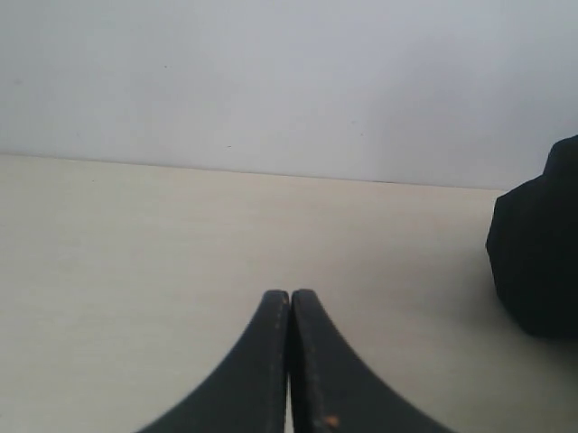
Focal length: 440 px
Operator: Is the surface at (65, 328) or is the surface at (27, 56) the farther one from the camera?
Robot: the surface at (27, 56)
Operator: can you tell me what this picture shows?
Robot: it shows a mostly empty beige surface against a pale wall, with a dark pointed gripper at the bottom and a black object at the right edge.
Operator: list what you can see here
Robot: dark gripper, black object, beige surface, pale wall
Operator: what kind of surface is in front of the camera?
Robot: it's a plain, light beige flat surface that meets a pale wall at the back.
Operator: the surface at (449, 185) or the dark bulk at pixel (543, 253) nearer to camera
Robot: the dark bulk at pixel (543, 253)
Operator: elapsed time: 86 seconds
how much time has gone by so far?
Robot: 86 seconds have gone by.
